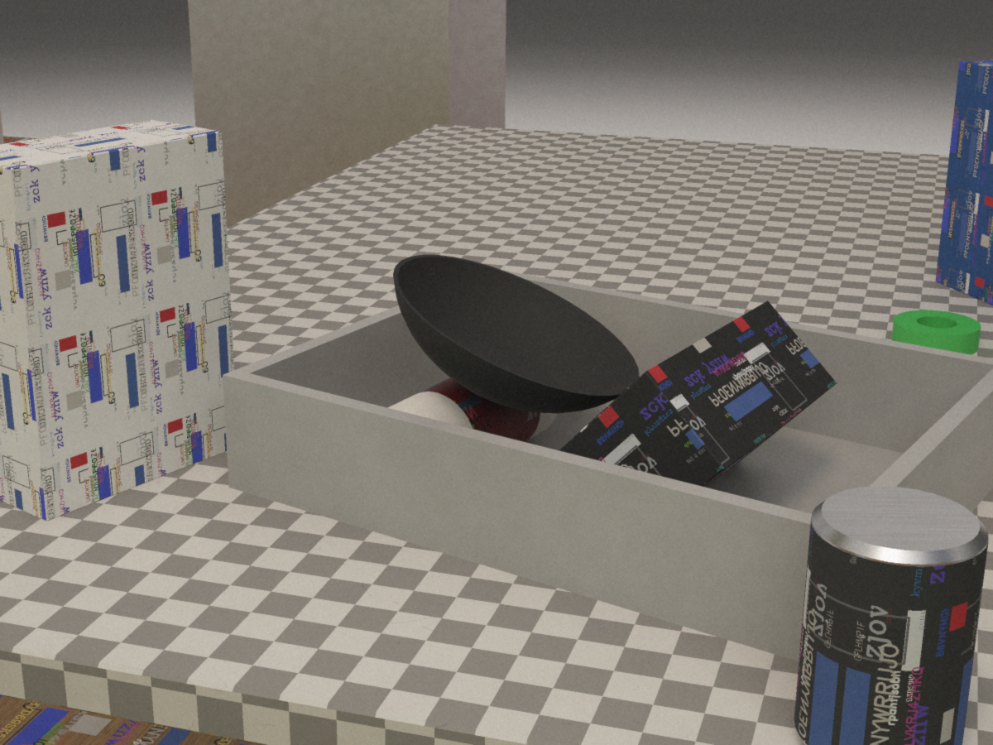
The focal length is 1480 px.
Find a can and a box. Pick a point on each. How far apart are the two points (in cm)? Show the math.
Can: pixel (889, 618), depth ≈ 61.4 cm
Box: pixel (111, 311), depth ≈ 88.9 cm
Difference in the image plane ≈ 41.7 cm
Depth difference = 88.9 − 61.4 = 27.5 cm
Total distance = √(difference in the image plane² + depth difference²) = √(41.7² + 27.5²) = 50.0 cm
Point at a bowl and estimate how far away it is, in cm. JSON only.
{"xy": [510, 336], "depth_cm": 98.6}
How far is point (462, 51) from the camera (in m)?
2.394
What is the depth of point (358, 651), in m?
0.744
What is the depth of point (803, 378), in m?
0.895
